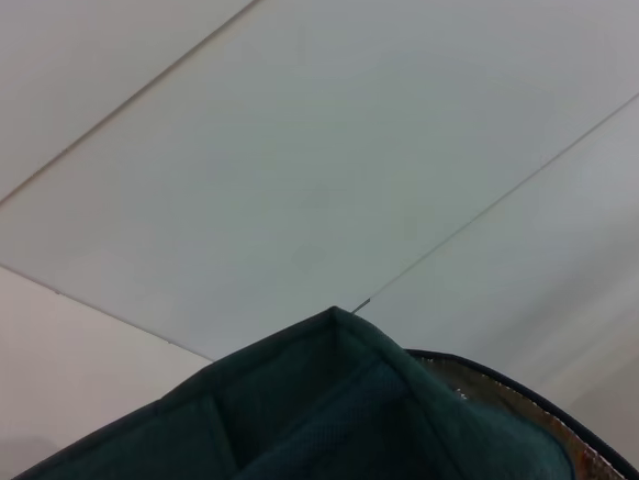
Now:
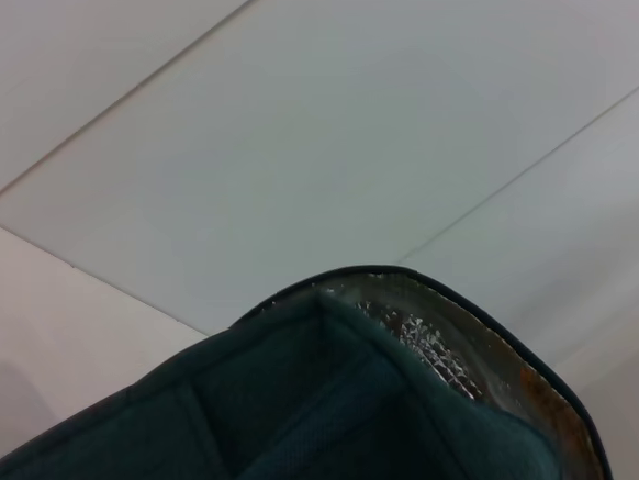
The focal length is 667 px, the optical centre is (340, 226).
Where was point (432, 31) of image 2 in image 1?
[436, 33]
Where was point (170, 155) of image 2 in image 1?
[165, 169]
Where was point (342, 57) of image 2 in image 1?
[343, 63]
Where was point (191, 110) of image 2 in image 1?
[186, 122]
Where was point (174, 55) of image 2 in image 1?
[166, 65]
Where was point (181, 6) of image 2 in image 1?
[173, 13]
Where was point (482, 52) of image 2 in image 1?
[489, 54]
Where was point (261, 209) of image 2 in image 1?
[262, 221]
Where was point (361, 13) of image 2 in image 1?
[363, 17]
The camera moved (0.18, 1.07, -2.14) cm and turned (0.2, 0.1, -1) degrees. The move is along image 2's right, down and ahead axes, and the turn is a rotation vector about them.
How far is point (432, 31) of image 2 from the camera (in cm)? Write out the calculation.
Same point in image 1: (436, 33)
Lens distortion: small
With the camera's turn undone = (436, 33) rotated by (-0.2, -0.1, 1) degrees = (438, 37)
Parallax in x = 438 - 432 = 6 px, too small to triangulate
Estimated depth ~ 48.3 cm
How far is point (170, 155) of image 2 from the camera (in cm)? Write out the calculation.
Same point in image 1: (165, 169)
Lens distortion: small
With the camera's turn undone = (165, 169) rotated by (-0.2, -0.1, 1) degrees = (165, 168)
Parallax in y = 168 - 155 = 13 px
Pixels from centre = 168 - 226 = -58 px
Depth = (focal length * move down - pixels from centre * move ahead) / parallax = (667 * 1.07 - (-58) * (-2.14)) / 13 = (713.69 - 124.12) / 13 = 589.57 / 13 = 45.4 cm
